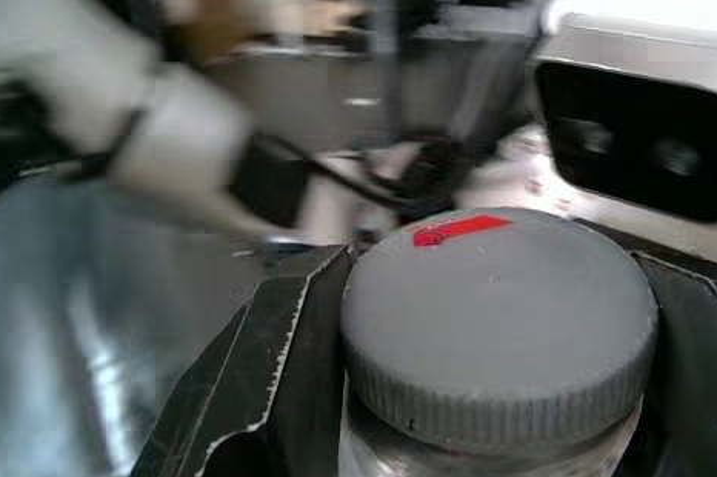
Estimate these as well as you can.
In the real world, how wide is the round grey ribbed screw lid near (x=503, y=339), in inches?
1.6
